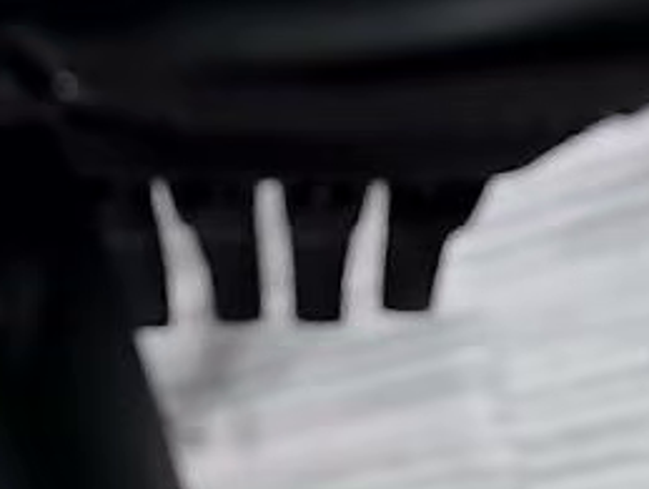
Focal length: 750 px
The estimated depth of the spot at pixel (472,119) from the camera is sixty-five millimetres.
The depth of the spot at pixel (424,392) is six hundred sixteen millimetres.
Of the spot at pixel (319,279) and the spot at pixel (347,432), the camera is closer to the spot at pixel (319,279).
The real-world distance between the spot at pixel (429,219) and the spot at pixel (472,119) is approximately seventy-one millimetres.
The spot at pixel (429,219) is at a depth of one hundred thirty-six millimetres.
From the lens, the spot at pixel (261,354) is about six hundred fifty-six millimetres away.
